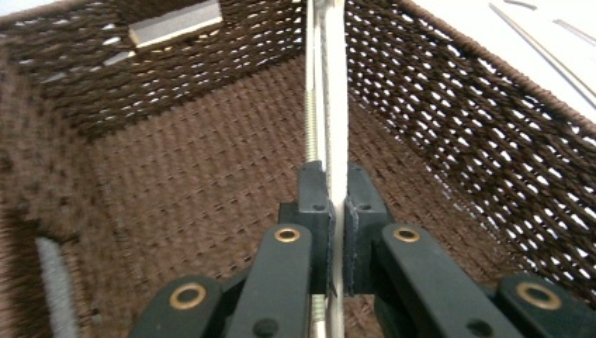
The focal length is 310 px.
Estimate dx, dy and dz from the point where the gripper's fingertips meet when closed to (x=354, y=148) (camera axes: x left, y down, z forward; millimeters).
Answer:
(-44, -27, 174)

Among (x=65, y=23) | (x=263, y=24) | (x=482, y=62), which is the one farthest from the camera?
(x=263, y=24)

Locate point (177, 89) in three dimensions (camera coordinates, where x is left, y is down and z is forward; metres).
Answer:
(0.121, -0.080, 0.306)

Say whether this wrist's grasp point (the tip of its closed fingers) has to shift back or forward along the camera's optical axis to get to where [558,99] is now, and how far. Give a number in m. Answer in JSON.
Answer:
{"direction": "forward", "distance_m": 0.045}

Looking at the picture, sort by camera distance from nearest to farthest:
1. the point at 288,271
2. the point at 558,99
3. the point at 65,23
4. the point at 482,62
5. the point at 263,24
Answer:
1. the point at 288,271
2. the point at 558,99
3. the point at 482,62
4. the point at 65,23
5. the point at 263,24

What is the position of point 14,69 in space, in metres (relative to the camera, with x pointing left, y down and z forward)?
(0.198, -0.069, 0.212)

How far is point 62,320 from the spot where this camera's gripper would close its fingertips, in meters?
0.131

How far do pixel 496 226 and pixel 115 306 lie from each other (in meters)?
0.272

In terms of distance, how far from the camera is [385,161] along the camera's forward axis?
0.918 ft

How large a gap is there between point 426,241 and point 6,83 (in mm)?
255

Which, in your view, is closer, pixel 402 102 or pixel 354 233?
pixel 354 233

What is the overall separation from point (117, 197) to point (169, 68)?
5.02 inches

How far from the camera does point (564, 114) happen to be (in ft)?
0.511

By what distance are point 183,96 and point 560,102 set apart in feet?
0.991

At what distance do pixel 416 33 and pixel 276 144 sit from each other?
14.8 cm

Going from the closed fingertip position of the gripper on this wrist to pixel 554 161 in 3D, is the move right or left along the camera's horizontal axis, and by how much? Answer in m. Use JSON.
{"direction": "right", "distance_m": 0.135}

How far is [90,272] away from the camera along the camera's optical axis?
17.6 centimetres

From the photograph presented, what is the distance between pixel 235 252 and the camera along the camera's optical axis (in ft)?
0.774

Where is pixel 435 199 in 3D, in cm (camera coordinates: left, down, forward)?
(-11.6, 2.5, 25.8)

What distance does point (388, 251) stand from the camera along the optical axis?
0.068 m

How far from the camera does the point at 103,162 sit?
0.909 feet

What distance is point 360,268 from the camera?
82 mm

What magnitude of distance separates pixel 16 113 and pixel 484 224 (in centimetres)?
33.5

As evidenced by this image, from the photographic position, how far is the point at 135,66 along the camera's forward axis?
10.59 inches

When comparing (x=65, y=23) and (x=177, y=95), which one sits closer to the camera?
(x=65, y=23)

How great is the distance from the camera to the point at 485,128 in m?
0.203

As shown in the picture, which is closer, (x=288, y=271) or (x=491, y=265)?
(x=288, y=271)
